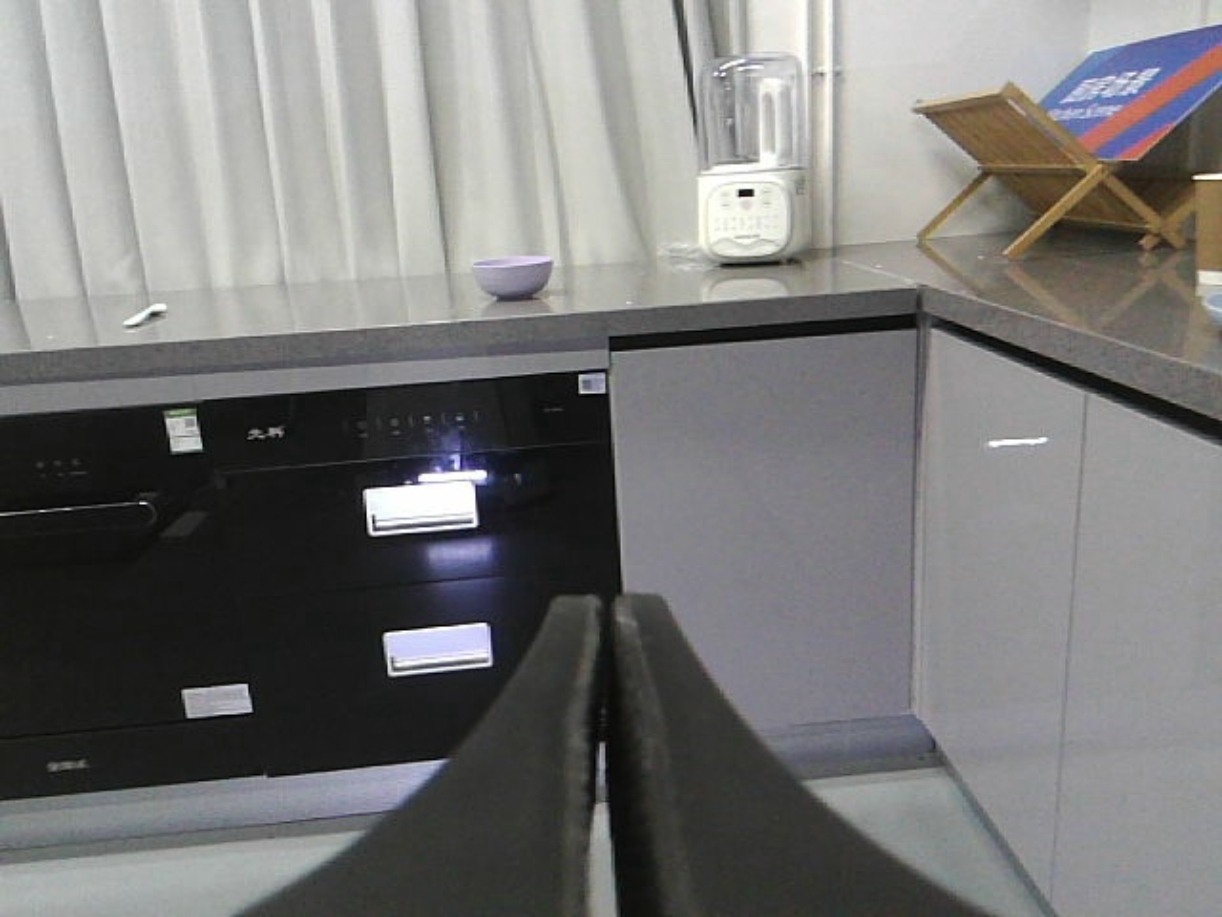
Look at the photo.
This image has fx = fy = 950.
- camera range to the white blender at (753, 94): 171.6 centimeters.
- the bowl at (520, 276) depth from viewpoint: 146.6 centimeters.
